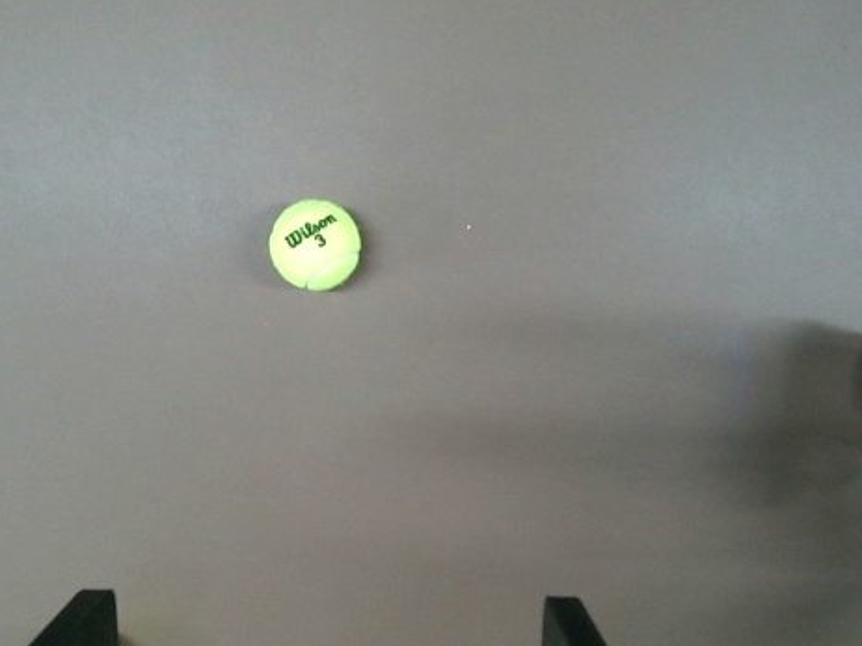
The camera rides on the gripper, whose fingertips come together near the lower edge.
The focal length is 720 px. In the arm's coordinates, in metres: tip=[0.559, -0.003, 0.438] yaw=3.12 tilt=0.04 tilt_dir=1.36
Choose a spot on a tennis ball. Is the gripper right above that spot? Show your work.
Tennis ball: pixel (315, 248)
Spot straight below the gripper: (369, 368)
Gap right in the image ≈ -0.036 m
Gap up in the image ≈ 0.097 m
Image right, in the arm's axes = (cos(yaw), sin(yaw)) = (cos(3.12), sin(3.12)) = (-1.000, 0.022)
Image up, in the arm's axes = (-sin(yaw), cos(yaw)) = (-0.022, -1.000)
Move = gap right * image right + gap up * image up = -0.036 * (-1.000, 0.022) + 0.097 * (-0.022, -1.000) = (0.034, -0.098) m
New position = tip + move = (0.559, -0.003) + (0.034, -0.098) = (0.593, -0.101) m
Length of the move = sqrt(0.034^2 + (-0.098)^2) = 0.104 m
Lined up (within 0.02 m)? 0.104 >= 0.02, so no
